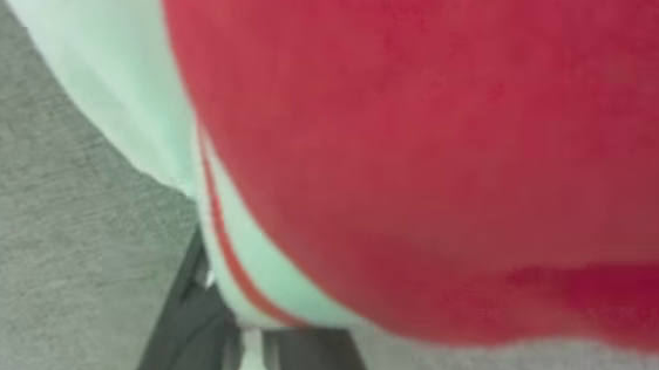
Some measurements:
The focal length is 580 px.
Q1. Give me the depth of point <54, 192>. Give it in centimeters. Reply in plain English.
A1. Point <54, 192> sits about 11.2 cm away.

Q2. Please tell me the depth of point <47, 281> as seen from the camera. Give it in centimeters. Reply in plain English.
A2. I'd estimate 12.5 cm.

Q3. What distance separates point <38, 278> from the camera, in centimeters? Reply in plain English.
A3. Close to 12.5 cm.

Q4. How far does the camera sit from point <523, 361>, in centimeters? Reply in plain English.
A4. That's 12.2 cm.

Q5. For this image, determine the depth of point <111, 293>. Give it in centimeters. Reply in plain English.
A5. Around 12.4 cm.

